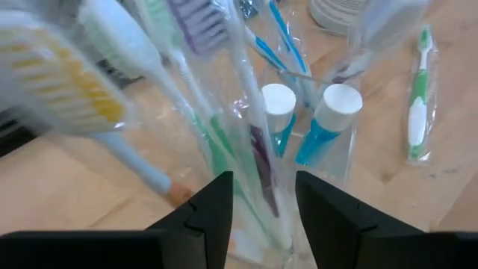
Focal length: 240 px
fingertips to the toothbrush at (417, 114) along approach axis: 131 millimetres
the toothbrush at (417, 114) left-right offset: 161 millimetres to the right
